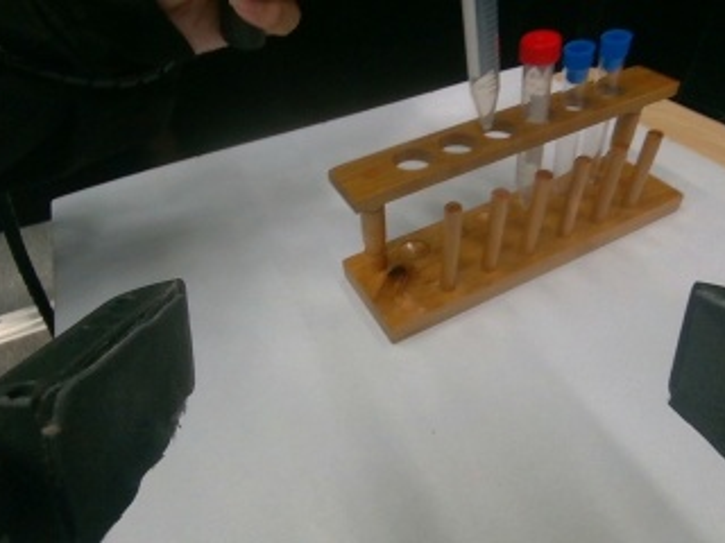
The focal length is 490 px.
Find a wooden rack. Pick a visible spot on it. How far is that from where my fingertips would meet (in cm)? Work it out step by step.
Where the fingertips would meet: at (418, 299), depth ≈ 11.2 cm
Wooden rack: at (422, 277), depth ≈ 30.6 cm
Ahead = object depth - fingertip depth = 30.6 - 11.2 = 19.4 cm
Right of the fingertips ≈ 1.8 cm
Down from the fingertips ≈ -0.3 cm
Straight-line distance = √(ahead² + right² + down²) = √(19.4² + 1.8² + (-0.3)²) = 19.5 cm
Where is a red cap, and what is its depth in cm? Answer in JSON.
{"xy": [542, 39], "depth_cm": 26.5}
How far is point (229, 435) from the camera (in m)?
0.253
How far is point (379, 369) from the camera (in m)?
0.277
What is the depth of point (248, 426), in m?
0.257
